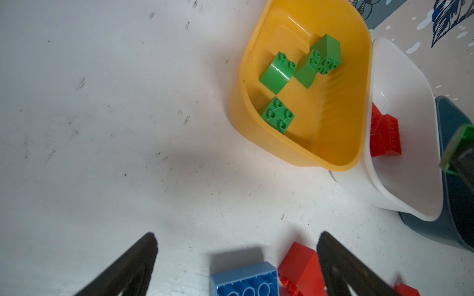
### If you stood in front of the camera looking at it, would the yellow container located at x=323, y=140 be on your right? Return JSON.
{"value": "no"}

### Suppose the small green lego located at x=274, y=112 stays put and the gripper edges left from the camera's view. Does the gap between them shrink? Return JSON.
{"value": "no"}

### If a hand at the photo's centre retreats from the yellow container located at x=323, y=140, does it go left or right? Return JSON.
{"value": "left"}

